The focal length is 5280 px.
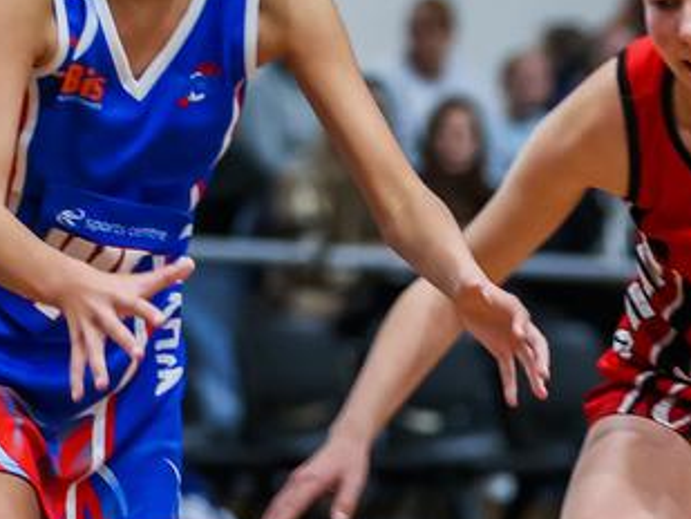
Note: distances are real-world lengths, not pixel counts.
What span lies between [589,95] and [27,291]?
55.4 inches

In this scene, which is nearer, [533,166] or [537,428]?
[533,166]

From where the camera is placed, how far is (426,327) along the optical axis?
8463mm

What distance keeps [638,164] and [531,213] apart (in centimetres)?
27

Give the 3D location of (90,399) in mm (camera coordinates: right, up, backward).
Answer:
(-380, -209, -7892)

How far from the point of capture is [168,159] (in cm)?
790

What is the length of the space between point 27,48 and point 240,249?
1078cm

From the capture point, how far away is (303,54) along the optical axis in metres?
8.02

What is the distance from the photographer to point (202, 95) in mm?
7941

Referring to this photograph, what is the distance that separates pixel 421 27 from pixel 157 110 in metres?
12.4

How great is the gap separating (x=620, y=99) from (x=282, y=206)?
415 inches

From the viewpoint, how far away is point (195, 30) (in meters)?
7.93

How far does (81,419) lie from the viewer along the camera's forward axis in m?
7.91

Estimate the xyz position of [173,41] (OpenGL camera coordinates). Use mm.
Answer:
(-257, 326, -7897)

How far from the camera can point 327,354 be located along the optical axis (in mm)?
18295

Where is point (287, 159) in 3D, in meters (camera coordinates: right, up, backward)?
(-0.21, 0.36, -19.03)

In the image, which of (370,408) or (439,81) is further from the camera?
(439,81)

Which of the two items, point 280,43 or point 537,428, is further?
point 537,428

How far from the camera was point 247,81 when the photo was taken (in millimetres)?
8146

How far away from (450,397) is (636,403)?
1036cm

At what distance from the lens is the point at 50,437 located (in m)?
7.89
